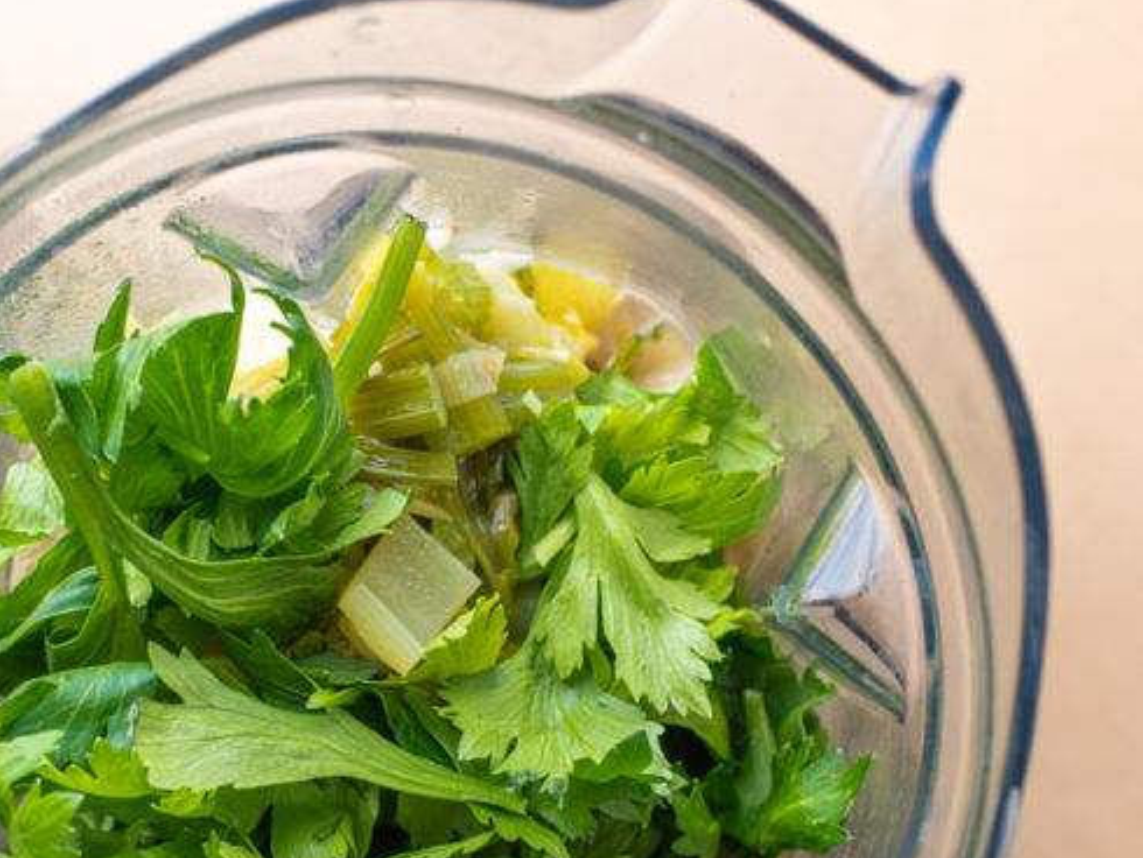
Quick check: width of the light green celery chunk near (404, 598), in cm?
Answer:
1.9
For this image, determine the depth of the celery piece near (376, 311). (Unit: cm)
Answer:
34.0
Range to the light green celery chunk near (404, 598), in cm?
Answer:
34.1
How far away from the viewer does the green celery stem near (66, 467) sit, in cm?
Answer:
33.2
